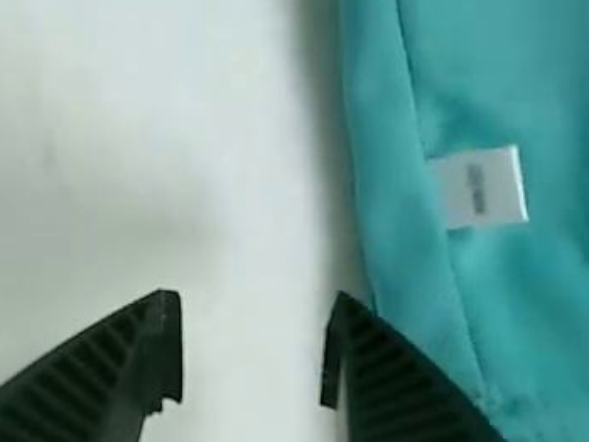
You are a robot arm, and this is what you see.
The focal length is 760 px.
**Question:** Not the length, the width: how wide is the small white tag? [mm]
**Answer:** about 14mm

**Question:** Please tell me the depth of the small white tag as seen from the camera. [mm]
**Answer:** about 138mm

